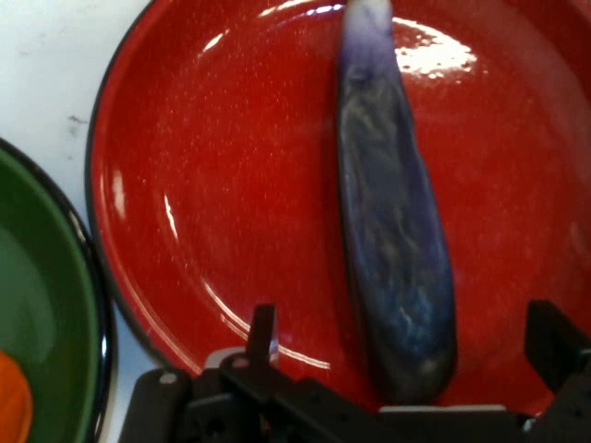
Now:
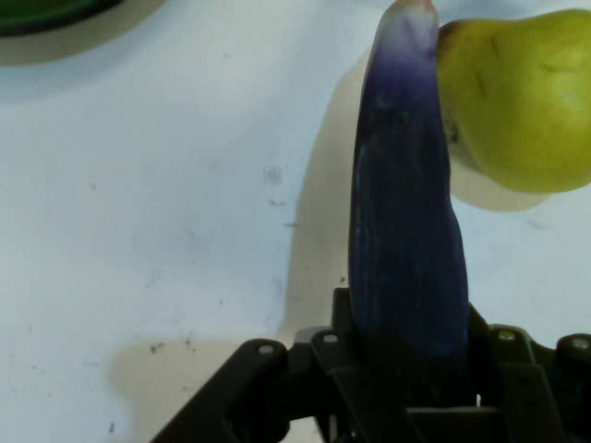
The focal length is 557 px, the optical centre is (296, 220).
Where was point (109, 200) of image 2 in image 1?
out of view
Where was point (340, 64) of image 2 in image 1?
out of view
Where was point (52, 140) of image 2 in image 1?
out of view
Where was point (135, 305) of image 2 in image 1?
out of view
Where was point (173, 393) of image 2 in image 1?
out of view
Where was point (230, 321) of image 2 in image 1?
out of view
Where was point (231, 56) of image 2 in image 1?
out of view
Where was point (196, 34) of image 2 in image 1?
out of view
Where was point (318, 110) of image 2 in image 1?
out of view
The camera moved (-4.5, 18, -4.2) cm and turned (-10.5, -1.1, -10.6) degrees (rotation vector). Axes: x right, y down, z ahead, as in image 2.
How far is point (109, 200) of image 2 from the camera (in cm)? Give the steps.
In image 1: out of view, so can't triangulate
Estimated depth ≈ 27.5 cm
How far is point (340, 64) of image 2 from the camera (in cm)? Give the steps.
In image 1: out of view, so can't triangulate
Estimated depth ≈ 28.4 cm
